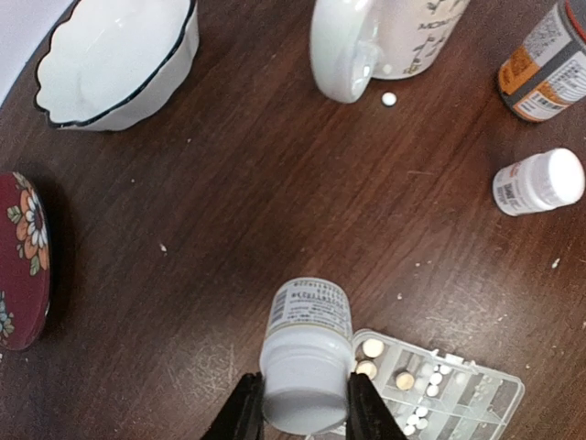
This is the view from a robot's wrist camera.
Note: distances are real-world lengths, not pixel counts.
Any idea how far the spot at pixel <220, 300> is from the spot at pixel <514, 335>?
199 mm
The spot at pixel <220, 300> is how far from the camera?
183 mm
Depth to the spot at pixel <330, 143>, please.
184 mm
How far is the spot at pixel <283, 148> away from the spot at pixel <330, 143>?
29 mm
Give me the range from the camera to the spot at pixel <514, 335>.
169 mm
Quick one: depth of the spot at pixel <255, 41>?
191 mm
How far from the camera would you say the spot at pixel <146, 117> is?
194 mm
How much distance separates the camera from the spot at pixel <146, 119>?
194 mm
